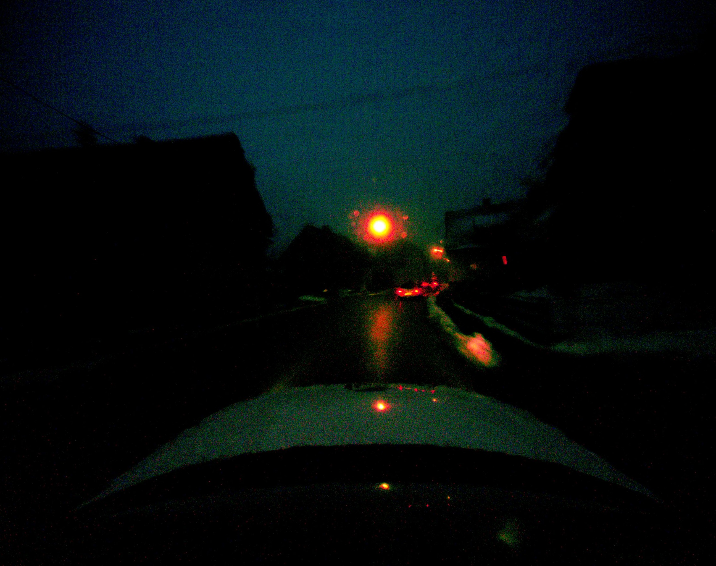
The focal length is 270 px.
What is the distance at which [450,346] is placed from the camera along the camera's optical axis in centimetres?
612

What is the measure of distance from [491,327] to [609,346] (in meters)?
3.18

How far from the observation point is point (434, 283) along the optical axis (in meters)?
32.7

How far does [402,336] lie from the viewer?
24.8 feet

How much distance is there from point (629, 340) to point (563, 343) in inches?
42.0

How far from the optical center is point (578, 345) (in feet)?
16.5

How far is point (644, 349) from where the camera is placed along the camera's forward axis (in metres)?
4.78

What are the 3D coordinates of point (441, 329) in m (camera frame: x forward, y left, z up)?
(7.94, -2.33, -1.40)

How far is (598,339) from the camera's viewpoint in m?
4.96

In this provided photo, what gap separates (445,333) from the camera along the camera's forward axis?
7.26 meters

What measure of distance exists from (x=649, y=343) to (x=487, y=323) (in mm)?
3971

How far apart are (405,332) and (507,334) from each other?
2789mm

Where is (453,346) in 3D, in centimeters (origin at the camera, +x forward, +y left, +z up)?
(587, -197, -142)

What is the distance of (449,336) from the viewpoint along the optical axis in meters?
6.77

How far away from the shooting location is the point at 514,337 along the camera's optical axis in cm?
647

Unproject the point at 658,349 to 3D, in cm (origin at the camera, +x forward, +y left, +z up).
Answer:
(476, -525, -119)
